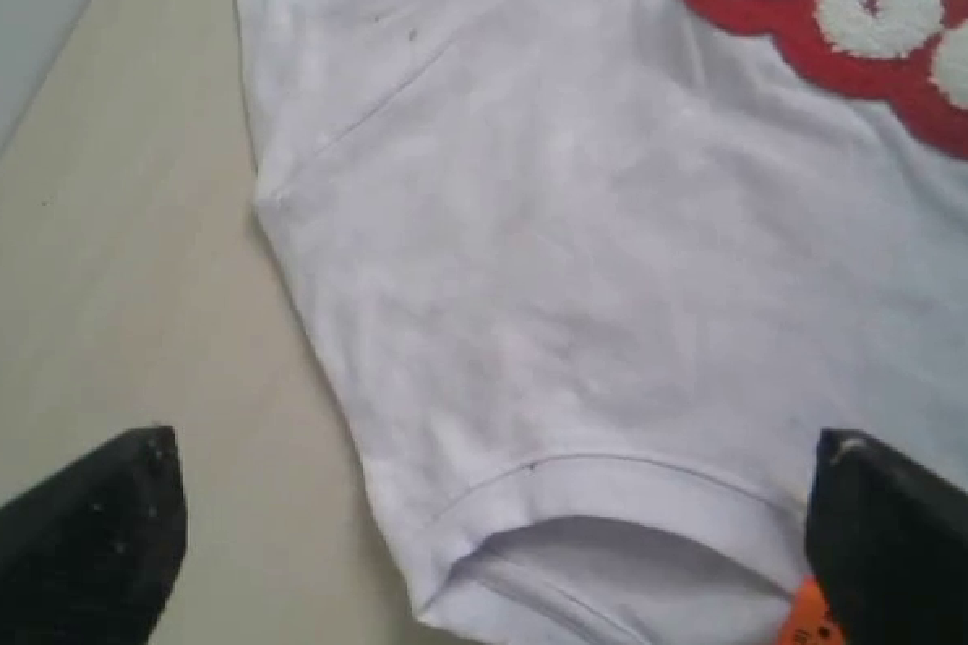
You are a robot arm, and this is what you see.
1. Would lifting the red logo @ [894, 10] straight up in the picture leave it on the left side of the image?
No
2. In the camera image, with column numbers increasing rightward, does the red logo @ [894, 10] have a larger or smaller column number than the gripper?
Larger
